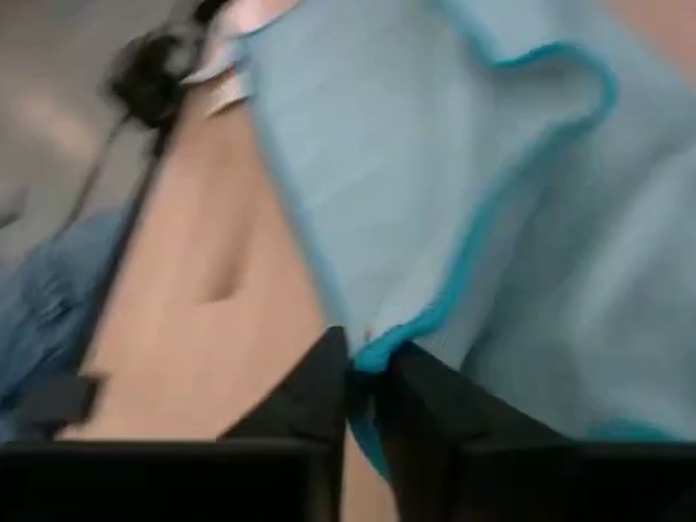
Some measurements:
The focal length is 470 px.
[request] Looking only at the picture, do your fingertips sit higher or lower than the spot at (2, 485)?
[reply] higher
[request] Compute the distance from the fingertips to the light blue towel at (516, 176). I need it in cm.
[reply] 10.1
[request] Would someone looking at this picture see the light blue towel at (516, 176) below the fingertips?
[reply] no
